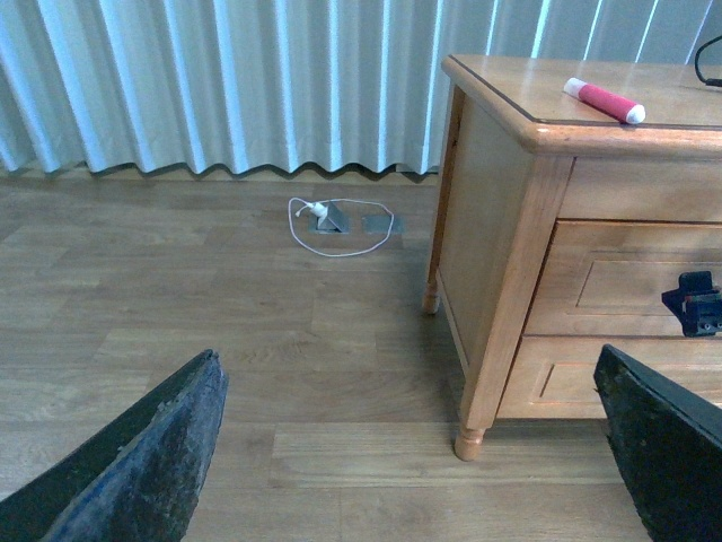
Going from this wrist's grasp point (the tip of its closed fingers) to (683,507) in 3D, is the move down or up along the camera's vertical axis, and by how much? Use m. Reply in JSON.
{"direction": "down", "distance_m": 0.021}

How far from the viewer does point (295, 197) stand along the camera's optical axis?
1509 mm

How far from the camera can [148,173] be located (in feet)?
5.24

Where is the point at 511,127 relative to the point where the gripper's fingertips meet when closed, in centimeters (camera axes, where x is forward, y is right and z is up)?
(31.0, 12.8, 15.7)

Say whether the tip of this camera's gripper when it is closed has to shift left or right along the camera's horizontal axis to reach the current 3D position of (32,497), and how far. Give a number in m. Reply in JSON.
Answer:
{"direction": "left", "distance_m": 0.054}

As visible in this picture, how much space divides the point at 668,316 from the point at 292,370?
1.965 feet

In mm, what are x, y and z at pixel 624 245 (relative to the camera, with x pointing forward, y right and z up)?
(463, 273, 33)

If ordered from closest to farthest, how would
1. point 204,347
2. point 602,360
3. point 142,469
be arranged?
point 142,469 < point 602,360 < point 204,347

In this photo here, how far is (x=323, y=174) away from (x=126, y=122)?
668 millimetres

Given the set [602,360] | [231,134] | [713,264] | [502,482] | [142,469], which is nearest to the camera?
[142,469]

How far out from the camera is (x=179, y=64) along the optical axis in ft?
4.50

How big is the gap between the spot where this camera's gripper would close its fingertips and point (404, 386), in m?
0.75

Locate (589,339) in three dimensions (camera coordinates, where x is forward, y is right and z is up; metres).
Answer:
(0.536, 0.274, -0.074)

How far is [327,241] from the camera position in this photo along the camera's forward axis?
1.26 meters

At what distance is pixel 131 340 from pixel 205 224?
51.4 centimetres

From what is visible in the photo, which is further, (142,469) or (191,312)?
(191,312)

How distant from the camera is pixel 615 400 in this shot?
9.2cm

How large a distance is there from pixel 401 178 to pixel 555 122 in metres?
1.33

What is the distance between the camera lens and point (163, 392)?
81 mm

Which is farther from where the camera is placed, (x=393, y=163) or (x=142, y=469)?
(x=393, y=163)

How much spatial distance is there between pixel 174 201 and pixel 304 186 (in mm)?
433

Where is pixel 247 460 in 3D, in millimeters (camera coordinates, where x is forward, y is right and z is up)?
(682, -172, -278)

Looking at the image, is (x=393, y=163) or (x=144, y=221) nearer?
(x=144, y=221)

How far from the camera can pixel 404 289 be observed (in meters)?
1.08

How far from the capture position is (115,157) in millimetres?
1545

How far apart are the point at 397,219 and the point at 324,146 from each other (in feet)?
1.28

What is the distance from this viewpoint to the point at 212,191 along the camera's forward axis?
152.6cm
